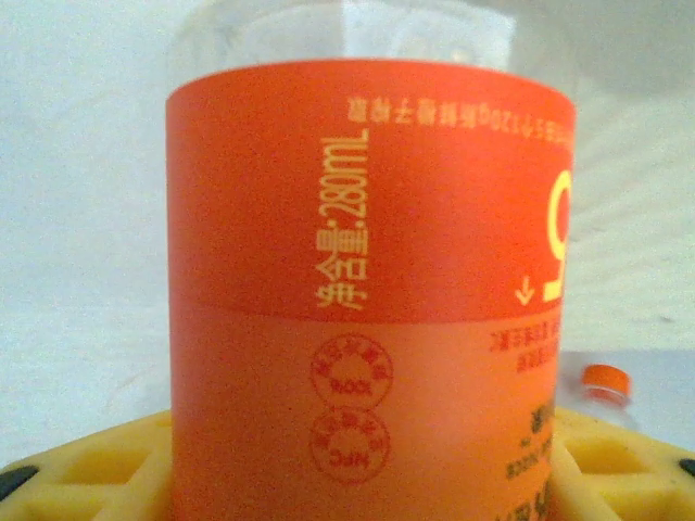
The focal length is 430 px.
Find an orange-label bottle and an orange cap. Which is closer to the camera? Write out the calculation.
Orange-label bottle: pixel (370, 208), depth ≈ 4.3 cm
Orange cap: pixel (609, 377), depth ≈ 28.7 cm
Comparison: 4.3 < 28.7
Closer: orange-label bottle
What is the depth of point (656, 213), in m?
0.14
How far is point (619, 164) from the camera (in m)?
0.14
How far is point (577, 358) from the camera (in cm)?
32.2
